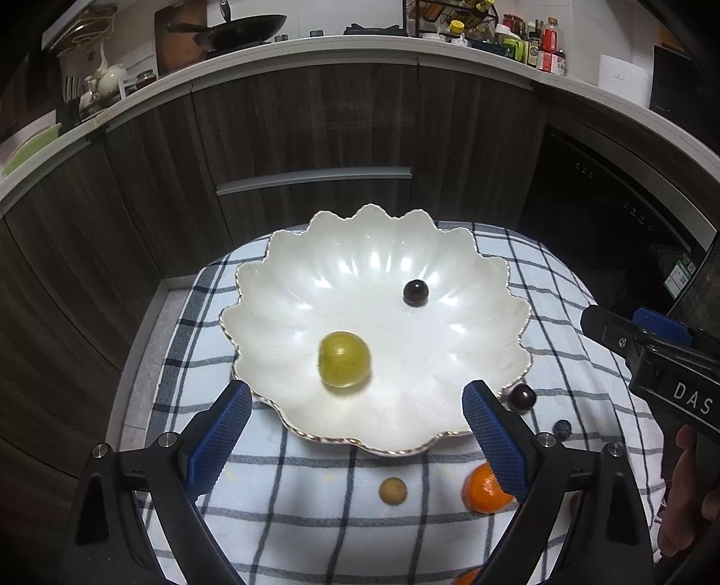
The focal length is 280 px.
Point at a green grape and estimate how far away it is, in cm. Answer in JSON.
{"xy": [344, 358], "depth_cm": 21.8}
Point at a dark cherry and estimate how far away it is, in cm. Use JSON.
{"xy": [521, 396], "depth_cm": 21.6}
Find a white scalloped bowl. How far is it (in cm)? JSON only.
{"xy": [287, 288], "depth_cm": 30.1}
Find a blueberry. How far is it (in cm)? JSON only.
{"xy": [560, 429], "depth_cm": 19.2}
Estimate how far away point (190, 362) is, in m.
0.26
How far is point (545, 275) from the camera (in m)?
0.34
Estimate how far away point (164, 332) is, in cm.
88.0
